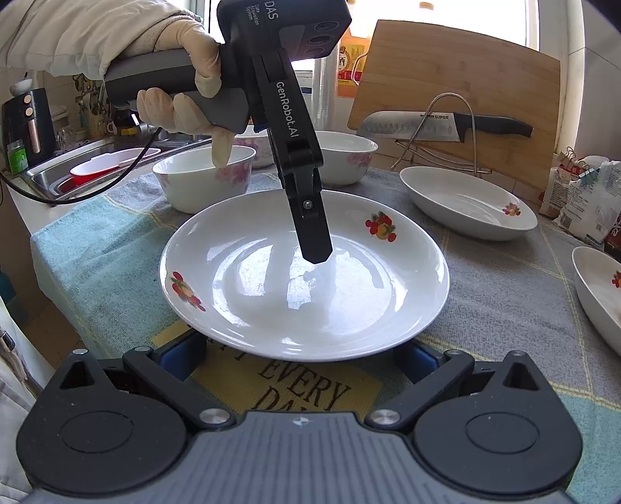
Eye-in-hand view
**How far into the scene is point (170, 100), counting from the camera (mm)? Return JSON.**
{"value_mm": 165}

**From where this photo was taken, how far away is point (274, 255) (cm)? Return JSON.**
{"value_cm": 18.5}

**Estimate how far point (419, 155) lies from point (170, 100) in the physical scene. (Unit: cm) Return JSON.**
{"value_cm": 44.4}

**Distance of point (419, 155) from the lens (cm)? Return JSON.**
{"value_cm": 47.2}

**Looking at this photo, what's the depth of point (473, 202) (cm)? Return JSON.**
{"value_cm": 34.2}

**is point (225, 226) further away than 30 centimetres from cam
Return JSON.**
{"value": false}

